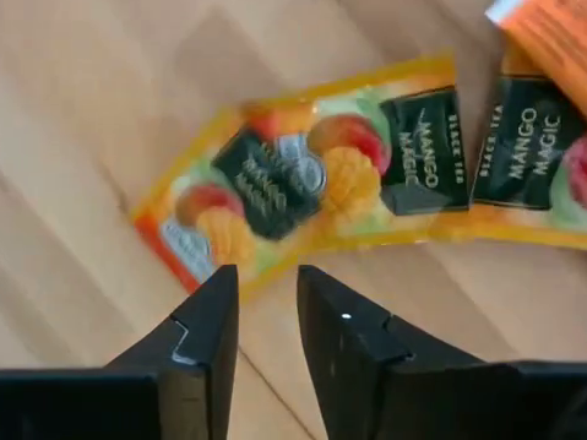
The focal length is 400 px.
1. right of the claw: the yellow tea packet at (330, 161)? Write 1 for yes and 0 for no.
1
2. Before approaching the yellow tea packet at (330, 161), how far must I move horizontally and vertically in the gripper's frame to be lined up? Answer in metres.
You'd move 0.024m right and 0.023m up.
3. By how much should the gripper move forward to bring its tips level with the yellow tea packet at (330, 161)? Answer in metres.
0.054m or so.
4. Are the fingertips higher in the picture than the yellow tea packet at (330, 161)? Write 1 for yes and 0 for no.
0.
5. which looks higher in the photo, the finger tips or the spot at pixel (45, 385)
In the photo, the finger tips appear higher than the spot at pixel (45, 385).
